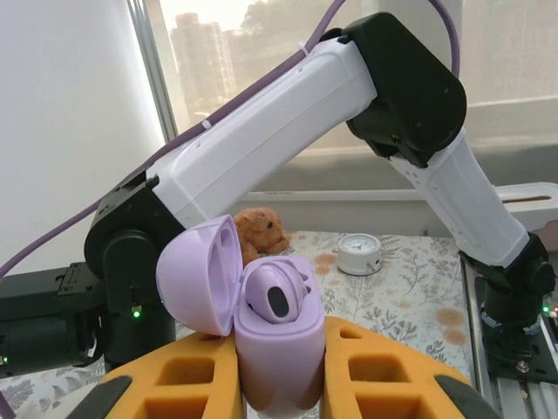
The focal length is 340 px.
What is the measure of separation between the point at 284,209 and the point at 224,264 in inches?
35.66

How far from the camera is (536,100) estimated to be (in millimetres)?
677

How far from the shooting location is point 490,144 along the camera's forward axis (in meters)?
0.733

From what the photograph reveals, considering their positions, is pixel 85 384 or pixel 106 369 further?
pixel 85 384

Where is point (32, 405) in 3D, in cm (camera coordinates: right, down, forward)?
(-34.1, 27.5, 47.9)

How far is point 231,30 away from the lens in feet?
2.737

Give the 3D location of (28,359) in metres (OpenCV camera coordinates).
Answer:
(-0.170, 0.103, 0.234)

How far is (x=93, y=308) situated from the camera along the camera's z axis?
0.258 meters

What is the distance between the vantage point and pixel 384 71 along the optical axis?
0.810 feet

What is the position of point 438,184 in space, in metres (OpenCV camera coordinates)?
(0.153, -0.024, 0.322)

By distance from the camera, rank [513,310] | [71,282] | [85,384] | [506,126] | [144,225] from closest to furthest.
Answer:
[144,225]
[71,282]
[513,310]
[85,384]
[506,126]

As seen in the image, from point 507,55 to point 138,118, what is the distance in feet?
2.795

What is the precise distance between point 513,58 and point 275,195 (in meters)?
0.617

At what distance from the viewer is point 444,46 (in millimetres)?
695

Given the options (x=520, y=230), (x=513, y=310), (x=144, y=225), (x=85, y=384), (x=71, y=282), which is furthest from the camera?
(x=85, y=384)

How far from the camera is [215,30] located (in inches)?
33.33

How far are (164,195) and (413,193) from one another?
2.355ft

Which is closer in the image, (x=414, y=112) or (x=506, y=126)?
(x=414, y=112)

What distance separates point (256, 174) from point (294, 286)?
0.613 ft

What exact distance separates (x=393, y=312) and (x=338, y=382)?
20.59 inches

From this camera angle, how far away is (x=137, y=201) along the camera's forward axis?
0.738ft

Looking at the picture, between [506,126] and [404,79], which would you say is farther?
[506,126]

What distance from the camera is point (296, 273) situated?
79 mm
